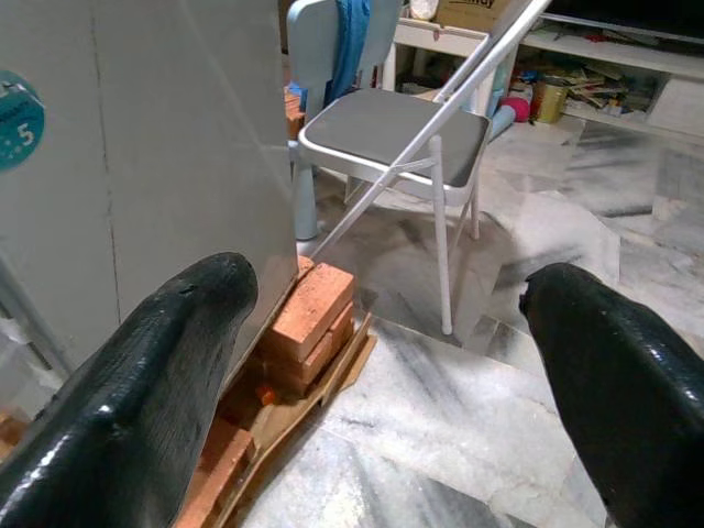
From where the picture was taken, the surface at 102,53 is about 372mm away.
The 3D distance between the surface at 469,406 and the surface at 223,117 comes to 742mm.
The surface at 102,53 lies at a distance from the surface at 652,262 of about 1447mm.
The range from the camera to the surface at 491,309 is 1133mm.
Between the surface at 652,262 and the surface at 223,117, the object deeper in the scene is the surface at 652,262.
The surface at 622,282 is at a depth of 1229mm.
From the lens, the surface at 469,406 is about 934mm away.
